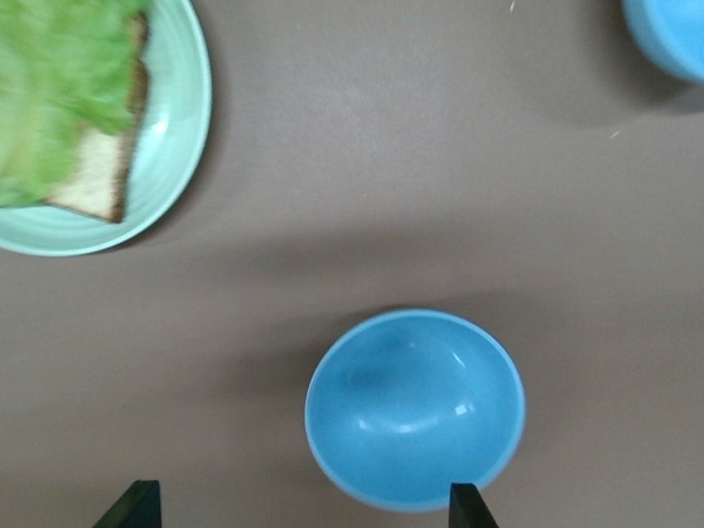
the green bowl at pixel (176, 56) left-right relation to gripper: Left
the round blue bowl at pixel (416, 394) left or right of hand: Right
tool tip to the green bowl at pixel (176, 56) along axis: 14.0 centimetres
